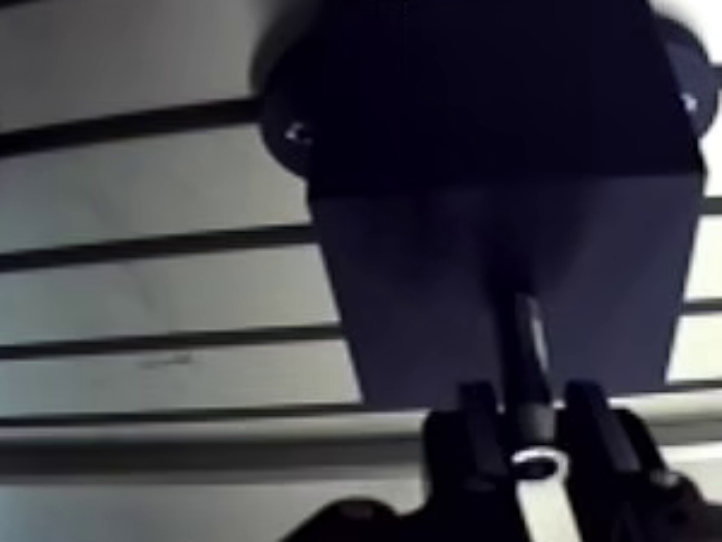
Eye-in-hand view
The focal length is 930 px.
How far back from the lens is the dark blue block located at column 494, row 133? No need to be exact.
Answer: 7 in
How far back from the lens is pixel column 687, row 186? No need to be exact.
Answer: 6 in
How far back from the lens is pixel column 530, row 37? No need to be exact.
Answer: 7 in
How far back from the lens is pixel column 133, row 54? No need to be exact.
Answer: 9 in
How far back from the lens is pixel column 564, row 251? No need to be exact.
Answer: 7 in
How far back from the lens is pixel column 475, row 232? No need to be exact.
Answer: 7 in
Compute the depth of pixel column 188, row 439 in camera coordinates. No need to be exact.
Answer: 15 in
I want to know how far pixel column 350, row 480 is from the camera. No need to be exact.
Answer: 15 in
